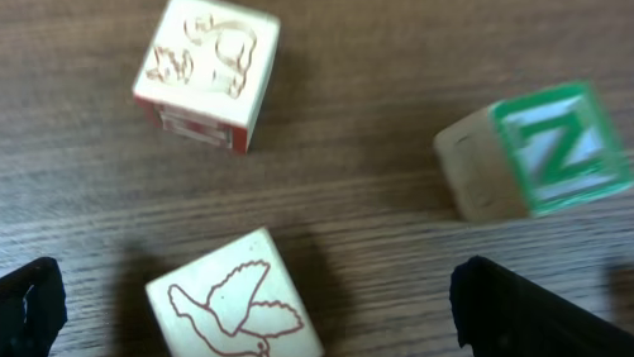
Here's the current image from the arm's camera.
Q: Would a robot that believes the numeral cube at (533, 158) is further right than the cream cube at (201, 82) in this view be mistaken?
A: No
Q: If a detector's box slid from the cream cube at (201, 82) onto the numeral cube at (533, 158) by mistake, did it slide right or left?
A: Right
